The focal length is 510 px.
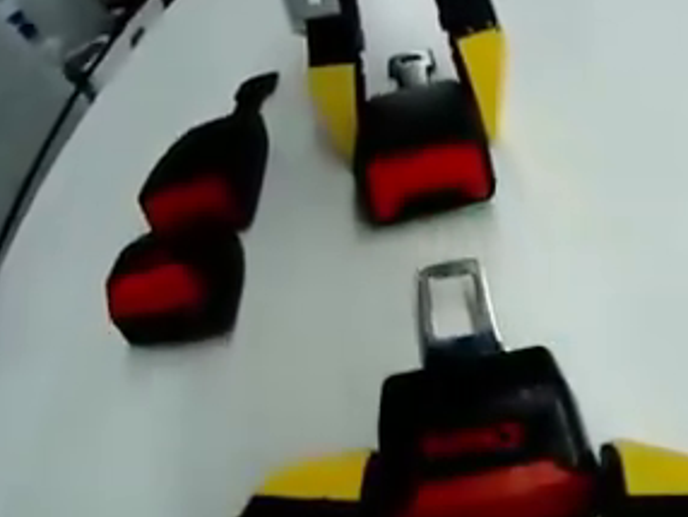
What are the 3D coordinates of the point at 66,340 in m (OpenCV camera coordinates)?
(-0.136, 0.039, 0.217)

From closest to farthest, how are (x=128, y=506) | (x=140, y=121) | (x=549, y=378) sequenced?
(x=549, y=378), (x=128, y=506), (x=140, y=121)

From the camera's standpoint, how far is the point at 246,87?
12.27 inches

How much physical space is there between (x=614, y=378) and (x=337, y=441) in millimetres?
84

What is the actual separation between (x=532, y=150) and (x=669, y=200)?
0.065 meters

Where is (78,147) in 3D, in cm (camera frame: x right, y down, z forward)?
(-22.1, -8.3, 36.7)

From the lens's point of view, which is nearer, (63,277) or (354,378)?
(354,378)

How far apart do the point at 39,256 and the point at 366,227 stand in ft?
0.703

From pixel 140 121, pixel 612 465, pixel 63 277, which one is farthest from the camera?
pixel 140 121

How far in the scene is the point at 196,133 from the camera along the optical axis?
247mm

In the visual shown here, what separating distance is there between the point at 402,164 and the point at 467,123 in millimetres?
30

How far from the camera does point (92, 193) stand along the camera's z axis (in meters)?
0.303

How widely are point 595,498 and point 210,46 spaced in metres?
0.456

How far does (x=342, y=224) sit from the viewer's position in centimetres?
20.9

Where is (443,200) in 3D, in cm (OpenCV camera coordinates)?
(3.7, -2.1, 18.4)

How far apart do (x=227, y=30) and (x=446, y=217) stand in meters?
0.364

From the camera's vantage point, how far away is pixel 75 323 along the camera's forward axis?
0.223 metres

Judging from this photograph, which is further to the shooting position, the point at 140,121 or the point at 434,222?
the point at 140,121

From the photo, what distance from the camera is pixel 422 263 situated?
183 mm

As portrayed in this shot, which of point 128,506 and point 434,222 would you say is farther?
point 434,222

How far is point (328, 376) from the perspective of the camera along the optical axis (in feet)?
0.535

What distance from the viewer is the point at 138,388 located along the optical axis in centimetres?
18.4

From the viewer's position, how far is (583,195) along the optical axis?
0.181 metres
